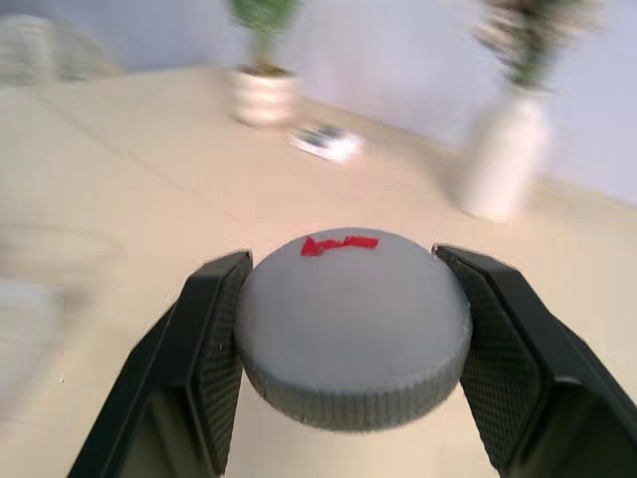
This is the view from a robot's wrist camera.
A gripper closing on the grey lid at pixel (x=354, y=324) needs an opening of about 45 mm.
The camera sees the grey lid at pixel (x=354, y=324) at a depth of 72 mm.
